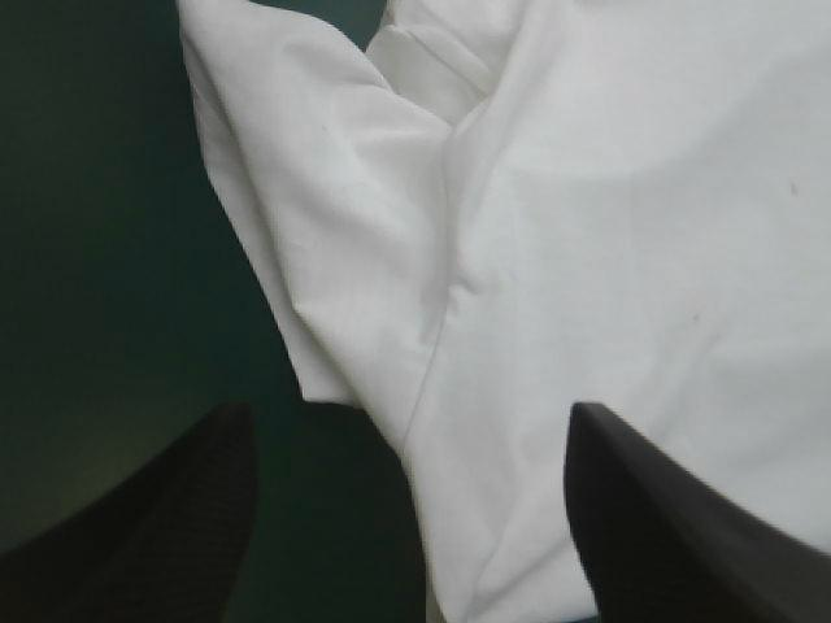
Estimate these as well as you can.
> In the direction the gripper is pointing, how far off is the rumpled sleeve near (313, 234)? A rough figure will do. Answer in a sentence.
The fingertips would come level with the rumpled sleeve near (313, 234) after a forward move of 13 cm.
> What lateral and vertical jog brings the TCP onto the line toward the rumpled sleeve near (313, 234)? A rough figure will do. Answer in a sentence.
To face the rumpled sleeve near (313, 234) head-on, the hand should translate 4 cm left and 0 cm up.
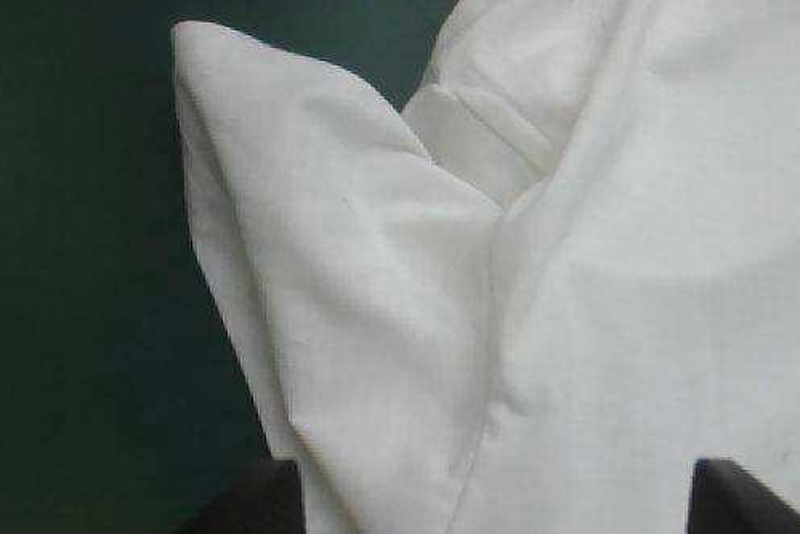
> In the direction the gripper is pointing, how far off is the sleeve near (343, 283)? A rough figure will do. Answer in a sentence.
The fingertips would come level with the sleeve near (343, 283) after a forward move of 12 cm.
